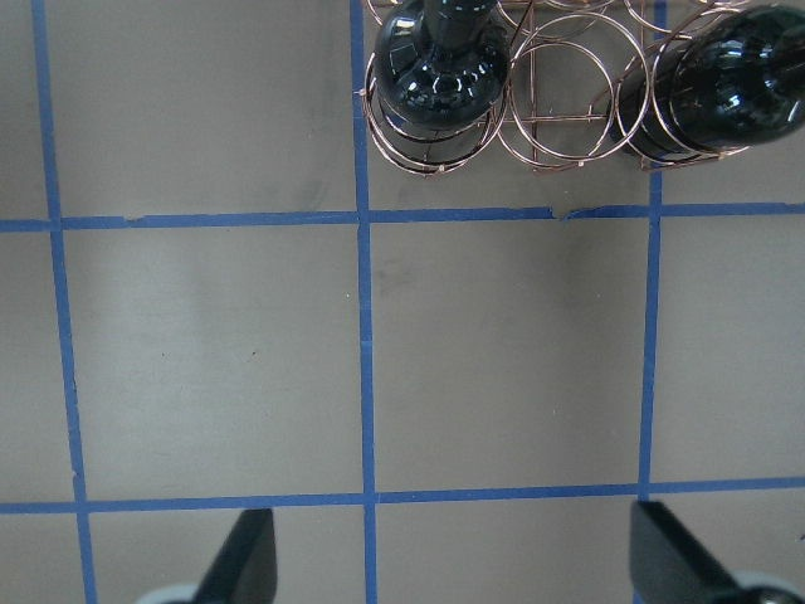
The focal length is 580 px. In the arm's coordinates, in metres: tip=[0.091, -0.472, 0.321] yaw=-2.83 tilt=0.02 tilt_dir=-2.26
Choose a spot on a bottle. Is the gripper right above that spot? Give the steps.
Bottle: at (440, 49)
Going straight down, the gripper lands at: (413, 341)
Offset right in the image ≈ 0.008 m
Offset up in the image ≈ 0.164 m
Image right, in the arm's axes = (cos(yaw), sin(yaw)) = (cos(-2.83), sin(-2.83)) = (-0.952, -0.307)
Image up, in the arm's axes = (-sin(yaw), cos(yaw)) = (0.307, -0.952)
Move = offset right · image right + offset up · image up = 0.008 · (-0.952, -0.307) + 0.164 · (0.307, -0.952) = (0.043, -0.159) m
Goal = tip + move = (0.091, -0.472) + (0.043, -0.159) = (0.134, -0.631) m
Distance to move = √(0.043² + (-0.159)²) = 0.165 m
Lined up (within 0.02 m)? 0.165 ≥ 0.02, so no
